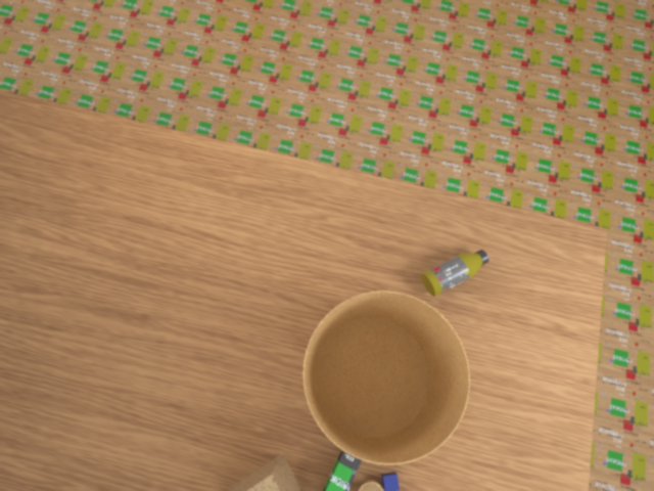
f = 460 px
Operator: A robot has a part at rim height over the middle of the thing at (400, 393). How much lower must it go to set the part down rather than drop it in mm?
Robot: 219
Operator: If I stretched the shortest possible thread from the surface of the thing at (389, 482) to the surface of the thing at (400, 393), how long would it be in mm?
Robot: 57
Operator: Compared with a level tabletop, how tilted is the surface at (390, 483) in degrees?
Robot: 0
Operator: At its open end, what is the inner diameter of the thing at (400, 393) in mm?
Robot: 243
